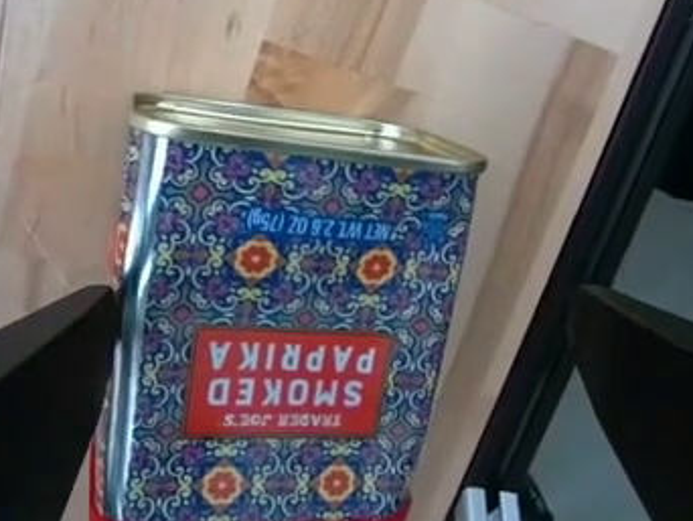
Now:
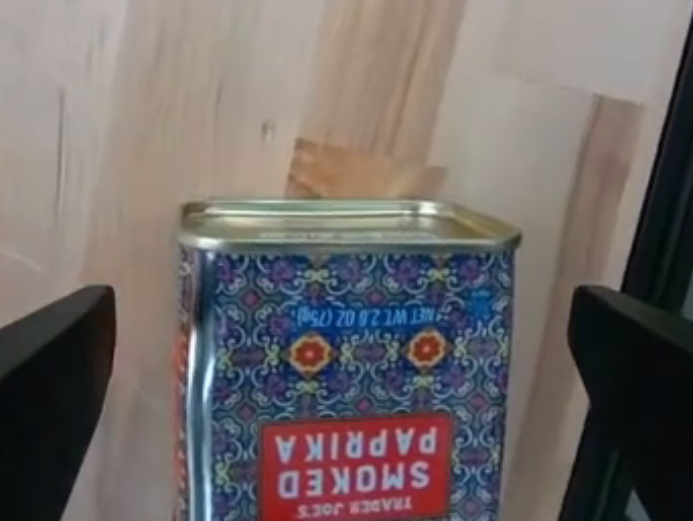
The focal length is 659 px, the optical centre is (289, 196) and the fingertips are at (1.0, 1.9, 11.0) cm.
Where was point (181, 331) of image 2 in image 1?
[121, 221]
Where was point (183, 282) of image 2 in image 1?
[129, 169]
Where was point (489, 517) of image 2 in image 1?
[415, 441]
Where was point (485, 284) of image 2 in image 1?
[444, 207]
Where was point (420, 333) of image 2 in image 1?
[372, 250]
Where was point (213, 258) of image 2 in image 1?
[165, 144]
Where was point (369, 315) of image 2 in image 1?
[323, 225]
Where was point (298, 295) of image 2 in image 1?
[251, 195]
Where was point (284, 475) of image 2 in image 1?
[215, 381]
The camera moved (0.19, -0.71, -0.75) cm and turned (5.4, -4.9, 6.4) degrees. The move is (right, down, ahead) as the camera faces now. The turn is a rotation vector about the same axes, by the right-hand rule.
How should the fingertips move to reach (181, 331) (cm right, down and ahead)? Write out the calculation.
Match in image 1: (121, 221)
Lens distortion: small
Without the rotation = (121, 221) rotated by (-5.4, 4.9, -6.4) degrees = (186, 298)
Disparity in y = 298 - 331 = -33 px
Pixels from centre = 298 - 196 = 102 px
Depth = (focal length × move down - pixels from centre × move ahead) / disparity = (659 × (-0.71) - 102 × (-0.75)) / (-33) = (-467.89 - (-76.5)) / (-33) = -391.39 / (-33) = 11.9 cm
Right of the camera = (x - centre x) × depth / focal length = (181 - 289) × 11.9 / 659 = -2.0 cm
Down from the camera = (y - centre y) × depth / focal length = (331 - 196) × 11.9 / 659 = 2.4 cm
From the fingertips = (right, down, depth) - fingertips = (-2.0, 2.4, 11.9) - (1.0, 1.9, 11.0) = (-3.0, 0.5, 0.9) cm
Is that point where the fingertips would close? maybe
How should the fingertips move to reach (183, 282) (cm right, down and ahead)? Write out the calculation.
Match in image 1: (129, 169)
Lens distortion: small
Without the rotation = (129, 169) rotated by (-5.4, 4.9, -6.4) degrees = (189, 246)
Disparity in y = 246 - 282 = -36 px
Pixels from centre = 246 - 196 = 50 px
Depth = (focal length × move down - pixels from centre × move ahead) / disparity = (659 × (-0.71) - 50 × (-0.75)) / (-36) = (-467.89 - (-37.5)) / (-36) = -430.39 / (-36) = 12.0 cm
Right of the camera = (x - centre x) × depth / focal length = (183 - 289) × 12.0 / 659 = -1.9 cm
Down from the camera = (y - centre y) × depth / focal length = (282 - 196) × 12.0 / 659 = 1.6 cm
From the fingertips = (right, down, depth) - fingertips = (-1.9, 1.6, 12.0) - (1.0, 1.9, 11.0) = (-2.9, -0.3, 1.0) cm
Is that point where the fingertips would close? maybe
